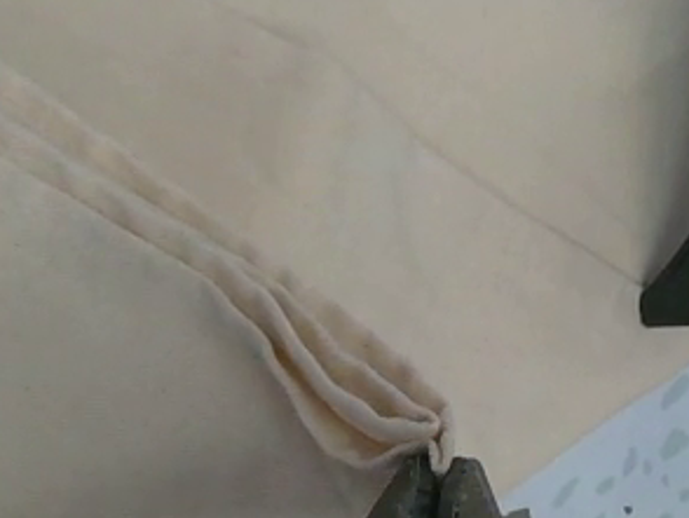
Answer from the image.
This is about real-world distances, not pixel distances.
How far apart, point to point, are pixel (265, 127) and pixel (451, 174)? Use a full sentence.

As the crow flies, pixel (265, 127) to pixel (451, 174) is 2.8 in.

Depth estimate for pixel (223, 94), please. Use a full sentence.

As far as I can tell, pixel (223, 94) is 10.5 in from the camera.

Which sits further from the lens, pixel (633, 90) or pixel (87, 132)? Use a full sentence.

Between pixel (87, 132) and pixel (633, 90), the greater distance from the camera belongs to pixel (633, 90).

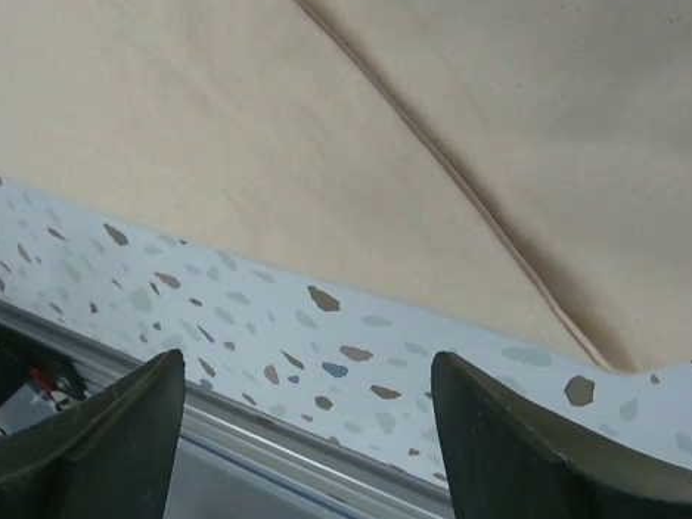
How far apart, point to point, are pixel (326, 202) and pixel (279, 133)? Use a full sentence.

As the crow flies, pixel (326, 202) to pixel (279, 133) is 1.3 in.

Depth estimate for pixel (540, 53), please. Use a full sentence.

As far as I can tell, pixel (540, 53) is 7.0 in from the camera.

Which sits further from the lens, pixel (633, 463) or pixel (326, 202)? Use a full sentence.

Between pixel (326, 202) and pixel (633, 463), the greater distance from the camera belongs to pixel (326, 202).

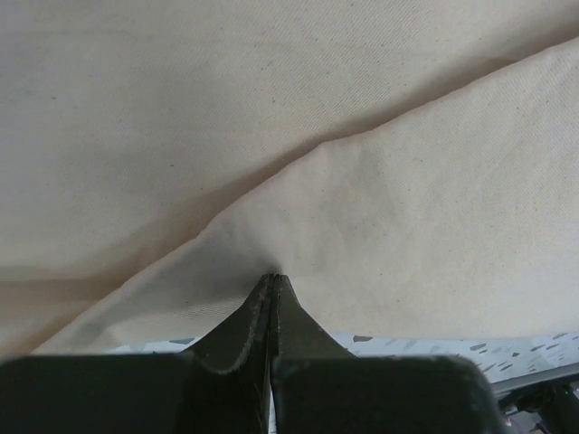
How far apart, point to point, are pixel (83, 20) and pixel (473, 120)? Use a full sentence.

As the crow flies, pixel (83, 20) to pixel (473, 120) is 4.6 in.

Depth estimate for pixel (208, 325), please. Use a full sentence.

As far as I can tell, pixel (208, 325) is 6.3 in from the camera.

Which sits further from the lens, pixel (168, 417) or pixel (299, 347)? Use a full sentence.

Between pixel (299, 347) and pixel (168, 417), the greater distance from the camera belongs to pixel (299, 347).

